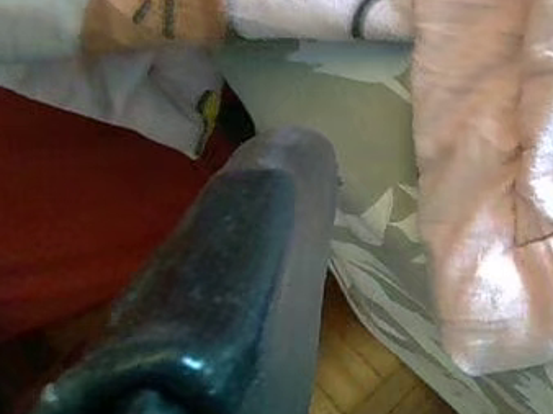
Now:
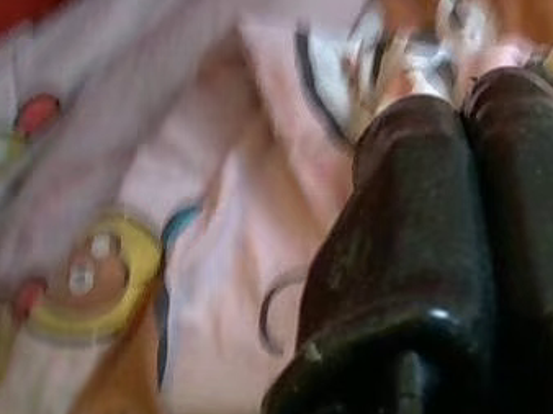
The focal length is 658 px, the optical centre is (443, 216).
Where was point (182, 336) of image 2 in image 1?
out of view
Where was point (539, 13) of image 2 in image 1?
out of view
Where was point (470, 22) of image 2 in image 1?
out of view
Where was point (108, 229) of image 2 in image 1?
out of view
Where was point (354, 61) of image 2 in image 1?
out of view
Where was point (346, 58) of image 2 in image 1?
out of view
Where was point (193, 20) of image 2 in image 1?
out of view
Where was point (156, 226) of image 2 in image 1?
out of view
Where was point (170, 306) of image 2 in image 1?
out of view
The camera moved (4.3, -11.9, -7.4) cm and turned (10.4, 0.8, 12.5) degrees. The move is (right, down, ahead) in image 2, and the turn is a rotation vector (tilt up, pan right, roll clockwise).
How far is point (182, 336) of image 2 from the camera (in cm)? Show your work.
In image 1: out of view, so can't triangulate
Depth ~ 34.2 cm
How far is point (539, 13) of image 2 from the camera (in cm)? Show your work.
In image 1: out of view, so can't triangulate
Depth ~ 43.7 cm
